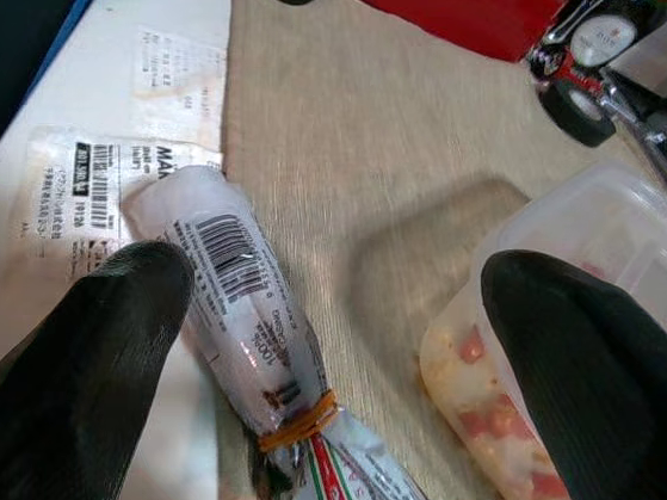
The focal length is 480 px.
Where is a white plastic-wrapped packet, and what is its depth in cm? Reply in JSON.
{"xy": [255, 339], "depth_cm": 14.0}
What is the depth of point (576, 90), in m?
0.444
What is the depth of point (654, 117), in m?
0.527
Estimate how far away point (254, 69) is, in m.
0.257
